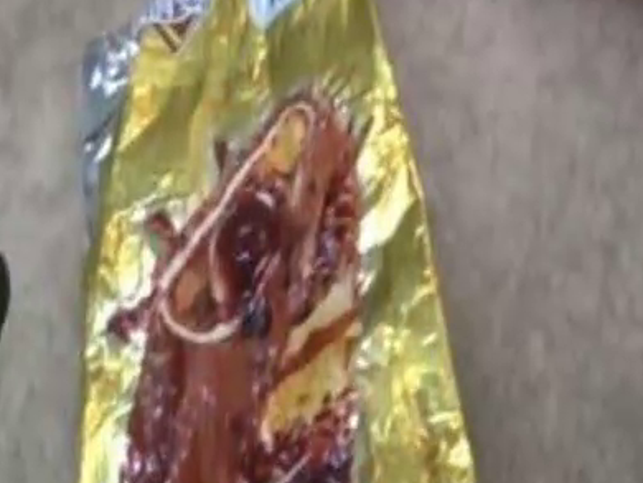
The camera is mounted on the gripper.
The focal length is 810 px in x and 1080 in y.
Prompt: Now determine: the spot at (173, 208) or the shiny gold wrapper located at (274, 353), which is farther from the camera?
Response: the spot at (173, 208)

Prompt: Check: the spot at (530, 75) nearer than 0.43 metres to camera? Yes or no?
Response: yes

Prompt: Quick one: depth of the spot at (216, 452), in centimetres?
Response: 14.5 centimetres

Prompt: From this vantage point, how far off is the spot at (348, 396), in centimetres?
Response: 14.1 centimetres

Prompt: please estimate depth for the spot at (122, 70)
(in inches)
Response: 7.9 inches

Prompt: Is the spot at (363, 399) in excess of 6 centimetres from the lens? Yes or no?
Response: yes

